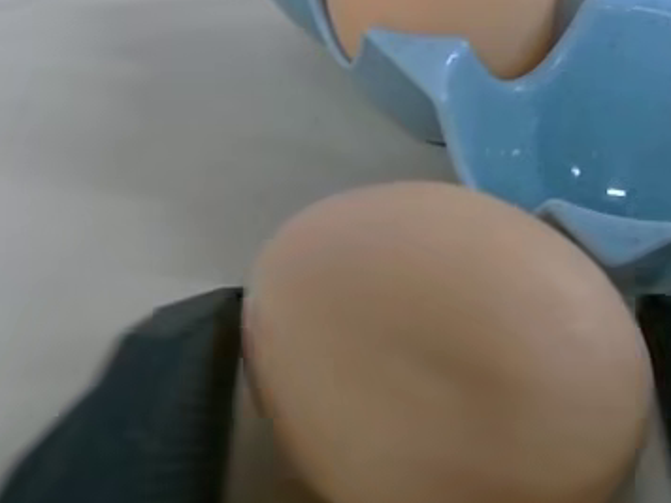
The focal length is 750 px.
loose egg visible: Yes.
